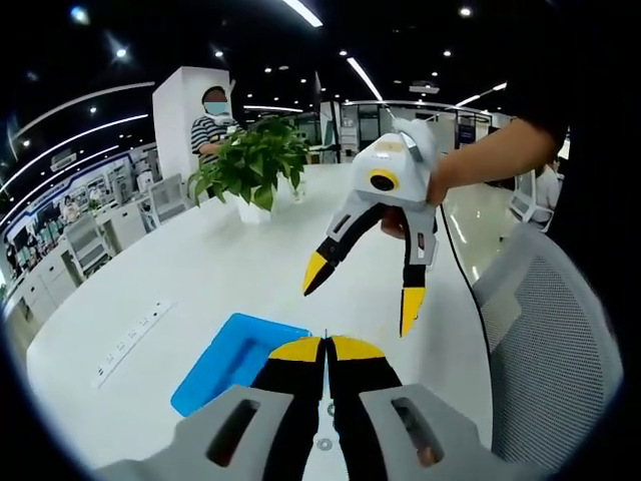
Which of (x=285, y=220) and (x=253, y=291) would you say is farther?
(x=285, y=220)

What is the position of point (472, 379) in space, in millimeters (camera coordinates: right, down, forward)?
(193, 180, 180)

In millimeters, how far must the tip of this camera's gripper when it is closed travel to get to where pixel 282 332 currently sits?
156

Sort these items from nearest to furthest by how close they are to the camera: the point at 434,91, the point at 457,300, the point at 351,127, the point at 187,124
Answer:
1. the point at 457,300
2. the point at 187,124
3. the point at 434,91
4. the point at 351,127

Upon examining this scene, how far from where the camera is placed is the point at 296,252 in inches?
19.87

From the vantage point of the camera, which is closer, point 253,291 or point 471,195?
point 253,291

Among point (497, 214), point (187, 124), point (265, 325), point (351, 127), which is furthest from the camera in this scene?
point (351, 127)

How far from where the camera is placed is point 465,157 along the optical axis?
214 mm

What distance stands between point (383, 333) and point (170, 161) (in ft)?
11.900

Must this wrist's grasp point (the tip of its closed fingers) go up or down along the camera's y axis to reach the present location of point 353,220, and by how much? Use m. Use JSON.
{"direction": "up", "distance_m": 0.081}

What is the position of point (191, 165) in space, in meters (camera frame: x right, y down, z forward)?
(-1.915, -1.088, 2.477)

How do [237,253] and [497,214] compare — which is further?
[497,214]

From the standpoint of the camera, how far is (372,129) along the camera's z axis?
18.121 feet

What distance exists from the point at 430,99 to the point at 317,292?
22.266 feet

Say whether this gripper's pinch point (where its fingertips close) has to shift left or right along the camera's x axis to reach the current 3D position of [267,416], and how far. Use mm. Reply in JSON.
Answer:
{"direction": "left", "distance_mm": 20}

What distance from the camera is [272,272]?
0.440m

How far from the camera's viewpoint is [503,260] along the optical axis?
0.904 ft

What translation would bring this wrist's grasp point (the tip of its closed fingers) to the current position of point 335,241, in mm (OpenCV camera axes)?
(8, -59, 117)

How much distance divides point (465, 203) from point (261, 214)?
11.634 ft

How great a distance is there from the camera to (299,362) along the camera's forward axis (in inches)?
3.14

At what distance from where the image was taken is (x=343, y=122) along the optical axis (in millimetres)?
5626

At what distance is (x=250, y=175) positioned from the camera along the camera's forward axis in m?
0.557

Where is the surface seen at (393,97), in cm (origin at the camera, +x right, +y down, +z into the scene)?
(202.8, -424.2, 496.7)

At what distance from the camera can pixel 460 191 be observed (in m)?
3.590

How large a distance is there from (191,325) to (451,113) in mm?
6781

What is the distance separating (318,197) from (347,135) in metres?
5.797

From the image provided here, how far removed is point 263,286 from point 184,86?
339.0 cm
